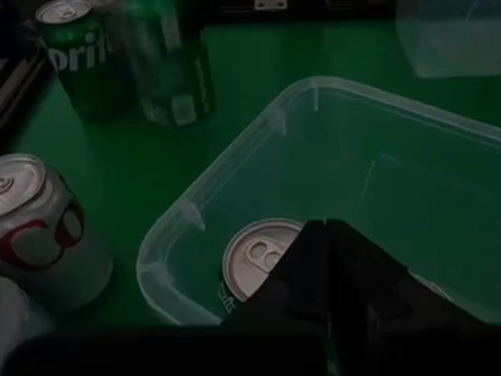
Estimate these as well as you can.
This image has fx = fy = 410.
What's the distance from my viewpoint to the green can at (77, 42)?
That's 40.9 centimetres.

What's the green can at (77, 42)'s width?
Around 6.4 centimetres, I'd say.

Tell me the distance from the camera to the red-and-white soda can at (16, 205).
24.7 centimetres or so.

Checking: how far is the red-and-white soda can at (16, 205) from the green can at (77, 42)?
Just about 22.7 centimetres.

